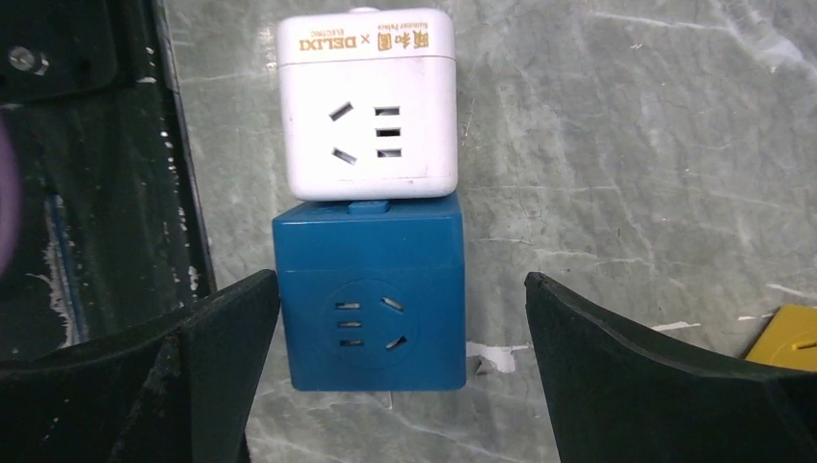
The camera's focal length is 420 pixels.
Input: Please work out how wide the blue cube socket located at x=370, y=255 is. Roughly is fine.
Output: 6 cm.
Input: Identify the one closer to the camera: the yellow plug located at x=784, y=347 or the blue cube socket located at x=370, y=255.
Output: The blue cube socket.
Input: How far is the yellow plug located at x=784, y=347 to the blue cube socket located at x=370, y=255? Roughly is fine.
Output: 17 cm.
